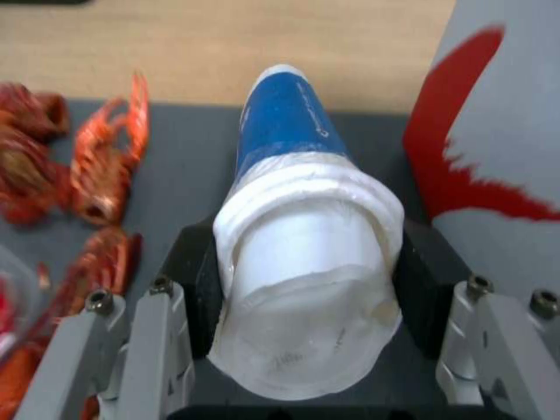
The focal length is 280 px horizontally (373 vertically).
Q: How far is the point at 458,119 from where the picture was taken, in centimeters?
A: 15.6 cm
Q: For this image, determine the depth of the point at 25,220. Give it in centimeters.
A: 17.2 cm
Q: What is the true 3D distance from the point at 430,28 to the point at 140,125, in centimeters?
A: 33.9 cm
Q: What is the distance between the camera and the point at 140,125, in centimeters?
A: 22.1 cm
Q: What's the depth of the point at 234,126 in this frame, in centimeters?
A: 23.3 cm
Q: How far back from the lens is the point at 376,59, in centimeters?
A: 29.9 cm
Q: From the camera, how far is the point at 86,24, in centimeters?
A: 31.2 cm
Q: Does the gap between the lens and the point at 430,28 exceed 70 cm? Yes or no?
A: no
